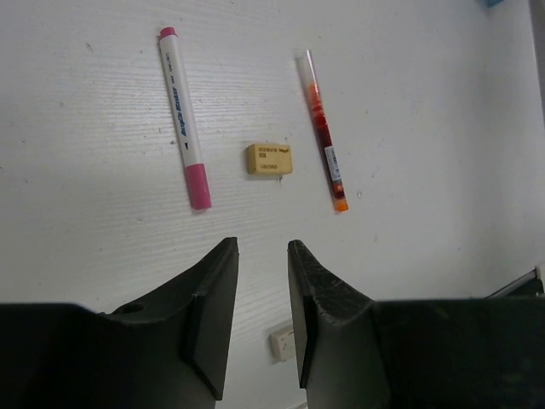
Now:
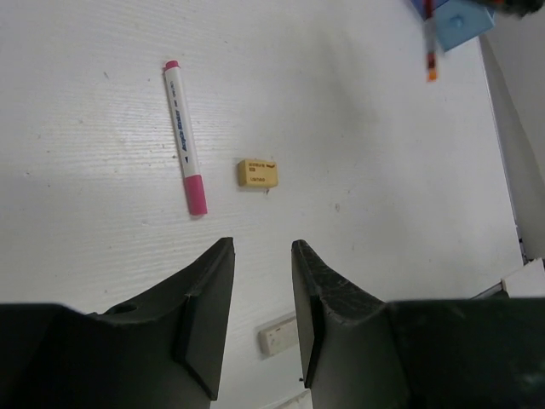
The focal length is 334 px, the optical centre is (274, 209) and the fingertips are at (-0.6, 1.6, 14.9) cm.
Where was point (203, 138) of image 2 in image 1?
[206, 120]
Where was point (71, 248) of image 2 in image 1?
[55, 252]
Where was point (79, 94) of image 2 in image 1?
[58, 71]
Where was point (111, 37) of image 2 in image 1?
out of view
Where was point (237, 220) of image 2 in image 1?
[246, 212]
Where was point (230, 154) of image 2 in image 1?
[237, 137]
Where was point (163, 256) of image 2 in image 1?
[162, 256]
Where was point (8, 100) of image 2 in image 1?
out of view
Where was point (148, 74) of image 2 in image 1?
[140, 45]
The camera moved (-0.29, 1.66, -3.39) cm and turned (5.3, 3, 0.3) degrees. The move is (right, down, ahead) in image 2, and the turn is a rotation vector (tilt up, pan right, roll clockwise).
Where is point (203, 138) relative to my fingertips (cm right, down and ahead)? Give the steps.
Match in image 1: (206, 120)
Lens distortion: small
Without the rotation = (206, 120) rotated by (-5.3, -3, -0.3) degrees = (189, 152)
Parallax in x = 189 - 203 = -14 px
Pixels from centre = 189 - 274 = -85 px
Depth = (focal length × move right - pixels from centre × move ahead) / parallax = (334 × (-0.29) - (-85) × (-3.39)) / (-14) = (-96.86 - 288.15) / (-14) = -385.01 / (-14) = 27.5 cm
Right of the camera = (x - centre x) × depth / focal length = (203 - 274) × 27.5 / 334 = -5.8 cm
Down from the camera = (y - centre y) × depth / focal length = (138 - 209) × 27.5 / 334 = -5.8 cm
Offset = (right, down, depth) - fingertips = (-5.8, -5.8, 27.5) - (-0.6, 1.6, 14.9) = (-5.2, -7.4, 12.6) cm
Is that point where the fingertips would close? no
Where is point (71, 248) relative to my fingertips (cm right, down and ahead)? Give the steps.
Match in image 1: (55, 252)
Lens distortion: small
Without the rotation = (55, 252) rotated by (-5.3, -3, -0.3) degrees = (25, 287)
Parallax in x = 25 - 71 = -46 px
Pixels from centre = 25 - 274 = -249 px
Depth = (focal length × move right - pixels from centre × move ahead) / parallax = (334 × (-0.29) - (-249) × (-3.39)) / (-46) = (-96.86 - 844.11) / (-46) = -940.97 / (-46) = 20.5 cm
Right of the camera ≈ -12.7 cm
Down from the camera ≈ 2.4 cm
Offset = (right, down, depth) - fingertips = (-12.7, 2.4, 20.5) - (-0.6, 1.6, 14.9) = (-12.1, 0.8, 5.6) cm
Is that point where the fingertips would close? no
